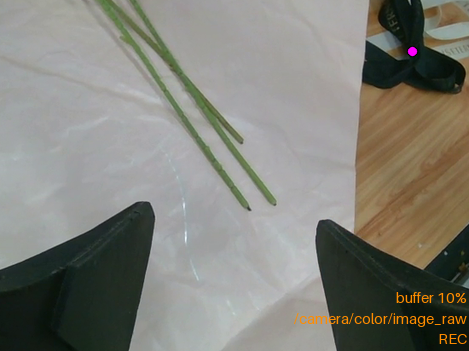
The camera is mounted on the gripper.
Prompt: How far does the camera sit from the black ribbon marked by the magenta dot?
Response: It's roughly 41.6 cm from the lens.

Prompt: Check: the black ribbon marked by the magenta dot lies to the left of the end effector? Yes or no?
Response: No

